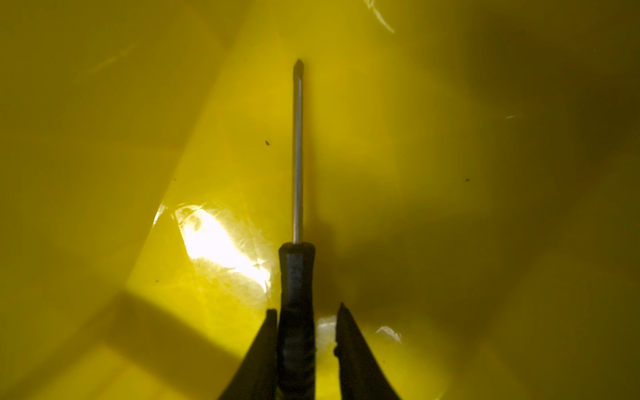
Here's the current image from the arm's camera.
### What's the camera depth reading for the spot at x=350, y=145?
Around 104 mm.

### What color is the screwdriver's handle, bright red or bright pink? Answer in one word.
Black

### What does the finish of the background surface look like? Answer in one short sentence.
It is smooth and glossy, with bright patches of reflected light and a few dark specks.

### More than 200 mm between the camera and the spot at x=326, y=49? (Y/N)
N.

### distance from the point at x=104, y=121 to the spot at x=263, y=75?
Around 60 mm.

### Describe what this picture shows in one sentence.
A screwdriver with a dark handle and a thin metal shaft lies on a shiny yellow surface, with its handle between two dark gripper jaws.

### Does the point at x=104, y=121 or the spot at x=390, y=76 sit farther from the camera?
The spot at x=390, y=76.

